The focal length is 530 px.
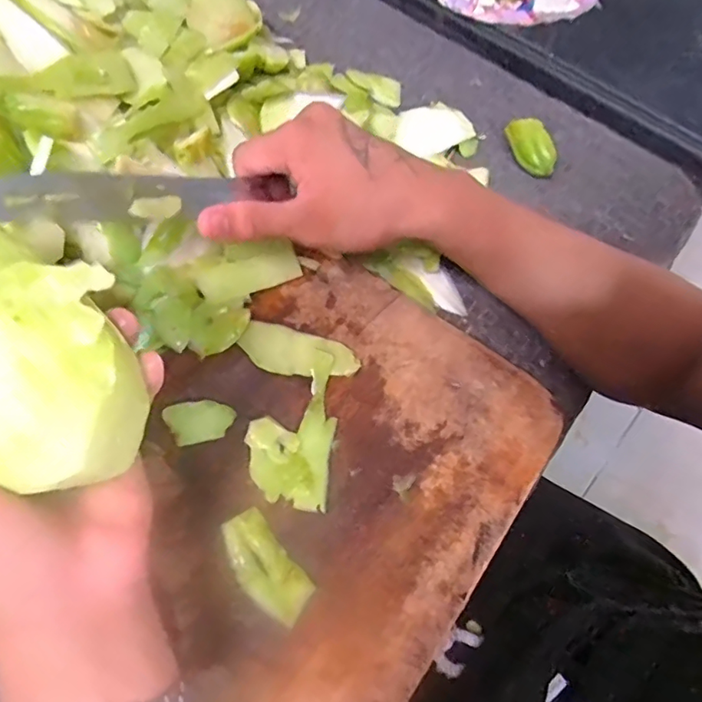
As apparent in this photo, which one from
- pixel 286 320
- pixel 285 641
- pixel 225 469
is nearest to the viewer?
pixel 285 641

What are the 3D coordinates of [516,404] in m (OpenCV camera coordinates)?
(0.108, 0.035, 0.343)

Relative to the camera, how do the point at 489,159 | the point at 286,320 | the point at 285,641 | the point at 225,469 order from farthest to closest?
the point at 489,159, the point at 286,320, the point at 225,469, the point at 285,641

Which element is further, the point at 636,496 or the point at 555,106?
the point at 636,496

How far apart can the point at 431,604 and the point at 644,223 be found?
377 millimetres

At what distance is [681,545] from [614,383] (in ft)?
3.205

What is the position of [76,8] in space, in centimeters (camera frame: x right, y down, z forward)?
(-20.5, -25.6, 40.1)

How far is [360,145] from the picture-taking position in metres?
0.309

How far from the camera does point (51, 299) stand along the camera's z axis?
8.03 inches

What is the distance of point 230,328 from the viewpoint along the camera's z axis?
34.7 cm

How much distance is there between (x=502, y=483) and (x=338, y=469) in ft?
0.329

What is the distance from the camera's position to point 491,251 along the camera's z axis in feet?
1.071

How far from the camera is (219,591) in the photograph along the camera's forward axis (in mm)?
288

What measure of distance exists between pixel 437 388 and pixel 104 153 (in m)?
0.257

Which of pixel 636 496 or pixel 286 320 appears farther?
pixel 636 496

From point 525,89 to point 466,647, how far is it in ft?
1.764

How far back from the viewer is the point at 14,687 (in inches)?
7.83

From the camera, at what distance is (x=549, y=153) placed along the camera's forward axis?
1.466 ft

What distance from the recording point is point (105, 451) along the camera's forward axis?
8.52 inches

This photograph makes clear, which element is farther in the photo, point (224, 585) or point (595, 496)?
point (595, 496)

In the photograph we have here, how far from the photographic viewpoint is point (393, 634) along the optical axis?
28.3cm

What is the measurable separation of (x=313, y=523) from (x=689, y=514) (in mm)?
1074

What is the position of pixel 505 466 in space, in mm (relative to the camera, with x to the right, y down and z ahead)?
(95, 71, 325)
